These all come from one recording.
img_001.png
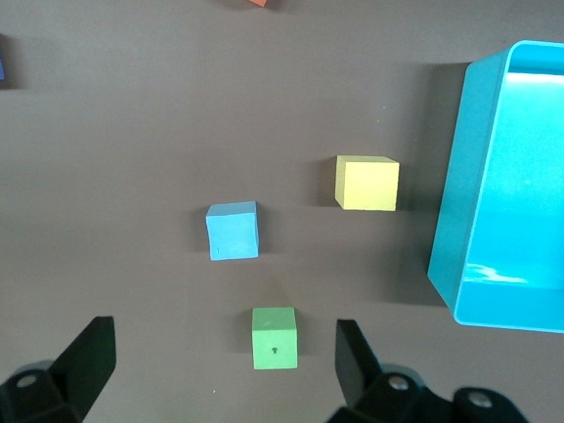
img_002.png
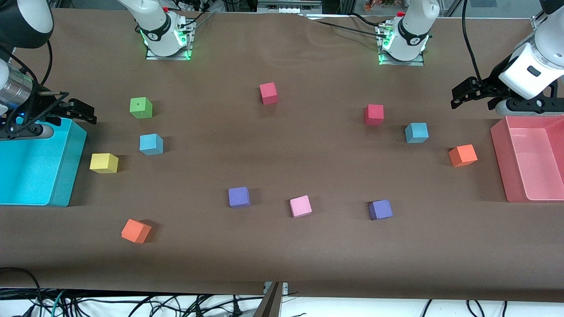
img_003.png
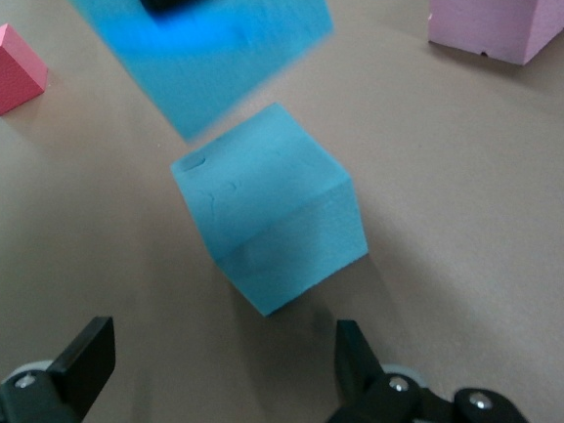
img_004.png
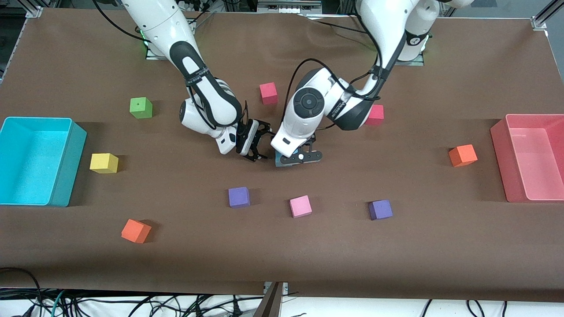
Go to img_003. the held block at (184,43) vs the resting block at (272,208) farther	resting block
